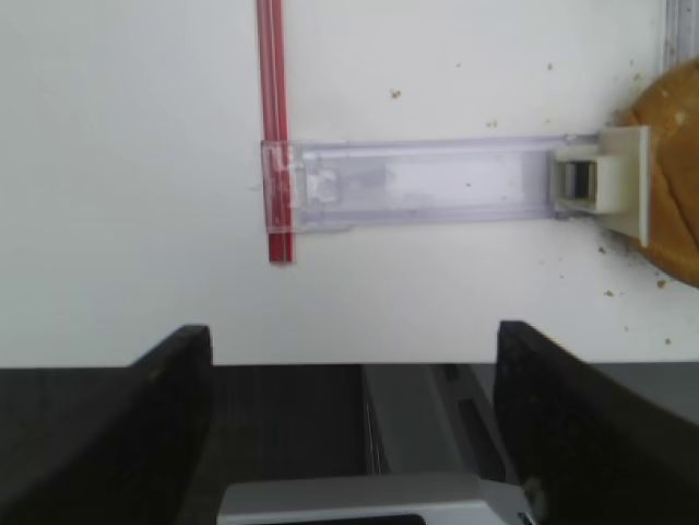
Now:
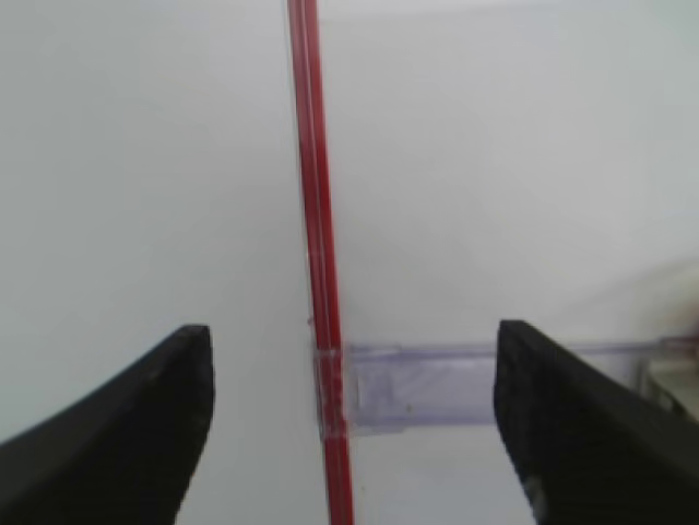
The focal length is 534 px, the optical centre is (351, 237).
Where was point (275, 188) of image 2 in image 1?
out of view
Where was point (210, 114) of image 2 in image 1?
out of view
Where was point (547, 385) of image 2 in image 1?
on the gripper
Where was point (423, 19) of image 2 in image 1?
out of view
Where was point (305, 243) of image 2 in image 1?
out of view
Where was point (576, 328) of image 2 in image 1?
out of view
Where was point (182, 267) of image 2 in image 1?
out of view
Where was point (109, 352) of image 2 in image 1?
out of view
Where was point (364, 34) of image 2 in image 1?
out of view
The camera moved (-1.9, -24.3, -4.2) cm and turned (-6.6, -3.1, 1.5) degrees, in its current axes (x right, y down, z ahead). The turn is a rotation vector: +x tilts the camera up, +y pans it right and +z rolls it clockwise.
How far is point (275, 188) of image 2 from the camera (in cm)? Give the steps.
Match in image 1: out of view, so can't triangulate
Depth ~ 21.2 cm
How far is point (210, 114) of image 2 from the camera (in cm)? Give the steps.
Match in image 1: out of view, so can't triangulate
Depth ~ 20.5 cm
